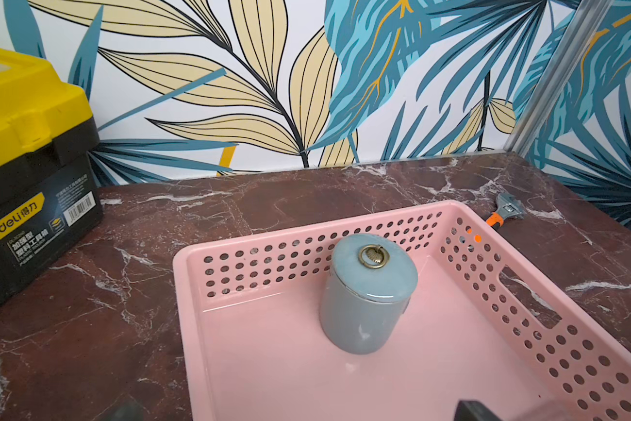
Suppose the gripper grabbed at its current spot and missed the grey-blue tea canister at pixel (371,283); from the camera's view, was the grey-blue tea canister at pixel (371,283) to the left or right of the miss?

right

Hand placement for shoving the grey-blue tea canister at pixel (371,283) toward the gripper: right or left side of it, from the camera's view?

right

